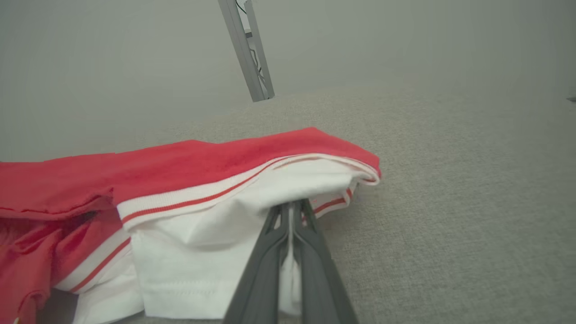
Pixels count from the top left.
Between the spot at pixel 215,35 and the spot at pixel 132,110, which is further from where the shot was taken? spot at pixel 132,110
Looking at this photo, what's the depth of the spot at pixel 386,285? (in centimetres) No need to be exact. 13
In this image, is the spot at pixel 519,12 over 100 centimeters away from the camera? no
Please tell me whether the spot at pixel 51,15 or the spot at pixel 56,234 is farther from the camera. spot at pixel 51,15
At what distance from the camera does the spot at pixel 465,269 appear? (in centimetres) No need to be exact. 13
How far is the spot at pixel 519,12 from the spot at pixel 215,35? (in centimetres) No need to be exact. 74
